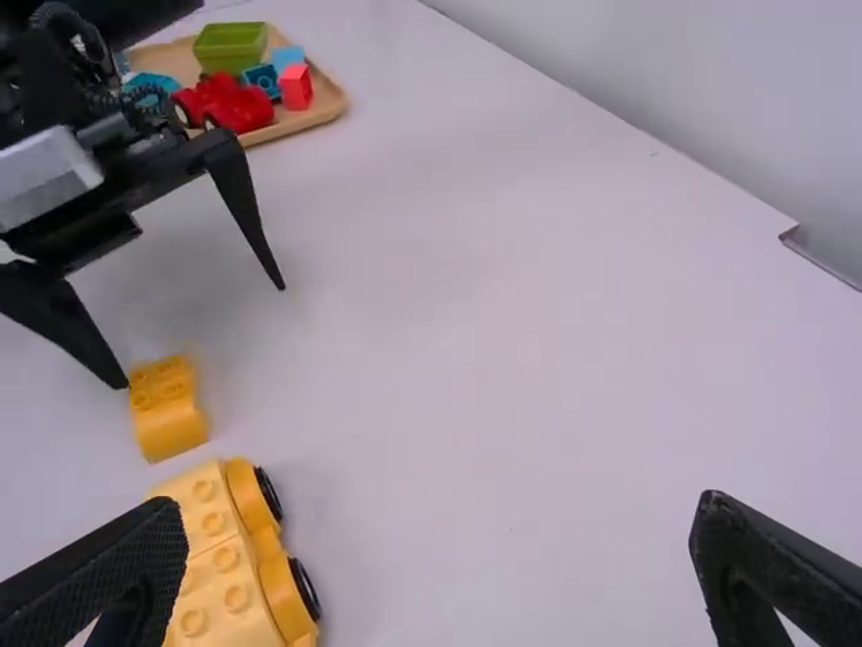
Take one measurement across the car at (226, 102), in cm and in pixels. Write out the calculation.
True size ≈ 9.6 cm
Edges: (171, 95), (273, 108)
Size in the image = √((273 − 171)² + (108 − 95)²) = 103 px
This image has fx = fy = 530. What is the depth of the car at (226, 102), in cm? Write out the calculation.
Depth = focal length × true size / size in the image = 530 × 9.6 / 103 = 49.4 cm
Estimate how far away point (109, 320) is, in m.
0.344
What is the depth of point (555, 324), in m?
0.325
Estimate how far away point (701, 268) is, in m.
0.352
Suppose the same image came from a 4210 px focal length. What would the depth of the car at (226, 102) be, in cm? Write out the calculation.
Depth = focal length × true size / size in the image = 4210 × 9.6 / 103 = 392.4 cm
